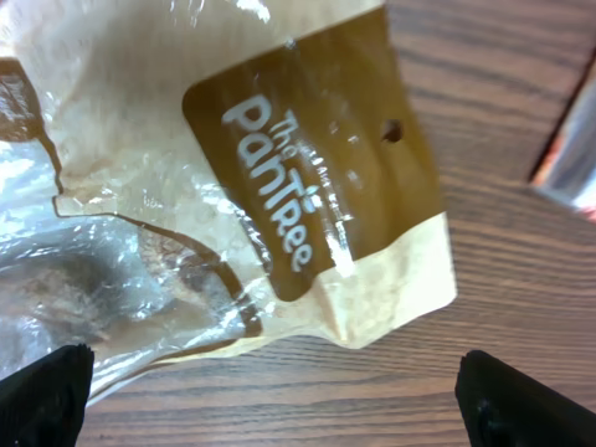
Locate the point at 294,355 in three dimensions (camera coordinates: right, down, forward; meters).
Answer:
(-0.001, 0.056, 0.169)

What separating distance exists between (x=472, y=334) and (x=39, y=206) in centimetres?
17.0

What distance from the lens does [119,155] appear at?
0.352 feet

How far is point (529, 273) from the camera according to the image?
16.4cm

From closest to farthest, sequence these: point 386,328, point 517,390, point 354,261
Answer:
point 517,390
point 354,261
point 386,328

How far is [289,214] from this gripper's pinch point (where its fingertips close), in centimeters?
4.4

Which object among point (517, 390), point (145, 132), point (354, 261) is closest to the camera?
point (517, 390)

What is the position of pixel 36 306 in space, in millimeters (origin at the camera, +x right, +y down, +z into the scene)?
(-84, 26, 124)

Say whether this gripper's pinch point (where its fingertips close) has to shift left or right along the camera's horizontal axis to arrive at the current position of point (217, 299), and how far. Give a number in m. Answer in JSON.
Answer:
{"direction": "left", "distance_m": 0.020}

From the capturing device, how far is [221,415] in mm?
179

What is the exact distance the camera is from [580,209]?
12.8cm

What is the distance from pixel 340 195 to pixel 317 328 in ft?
0.164

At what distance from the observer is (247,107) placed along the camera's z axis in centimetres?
10.7

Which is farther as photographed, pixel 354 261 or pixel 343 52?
pixel 354 261

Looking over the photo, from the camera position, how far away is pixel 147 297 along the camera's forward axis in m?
0.125

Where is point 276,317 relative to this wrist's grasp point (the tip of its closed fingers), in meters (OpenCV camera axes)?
(-0.002, -0.004, 0.034)

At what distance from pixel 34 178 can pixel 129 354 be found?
2.50 inches

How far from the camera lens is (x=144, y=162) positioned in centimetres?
10.8

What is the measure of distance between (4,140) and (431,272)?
145 millimetres

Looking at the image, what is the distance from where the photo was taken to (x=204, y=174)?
10.9cm

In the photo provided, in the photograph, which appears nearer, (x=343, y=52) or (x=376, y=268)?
(x=343, y=52)

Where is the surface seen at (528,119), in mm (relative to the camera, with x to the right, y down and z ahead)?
(77, -35, 137)

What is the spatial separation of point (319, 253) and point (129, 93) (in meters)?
0.071

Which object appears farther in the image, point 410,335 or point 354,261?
point 410,335

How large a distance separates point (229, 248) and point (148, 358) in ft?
0.173

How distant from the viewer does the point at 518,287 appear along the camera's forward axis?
166 mm

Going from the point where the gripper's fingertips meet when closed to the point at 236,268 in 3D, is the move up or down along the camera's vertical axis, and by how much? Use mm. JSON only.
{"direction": "up", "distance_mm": 21}
